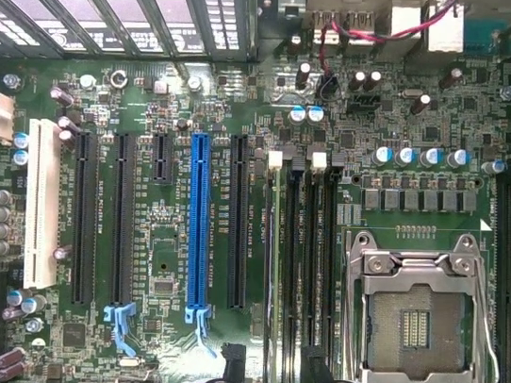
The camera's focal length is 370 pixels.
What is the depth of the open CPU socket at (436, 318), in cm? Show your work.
Physical size: about 6.9 cm
Endpoints: (360, 327), (486, 313)
Size in pixels = sqrt((486 - 360)^2 + (327 - 313)^2) = 127 px
Distance from the camera = focal length * physical size / size in pixels = 370 * 6.9 / 127 = 20.1 cm
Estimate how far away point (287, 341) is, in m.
0.198
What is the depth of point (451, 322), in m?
0.198
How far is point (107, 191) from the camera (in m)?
0.202
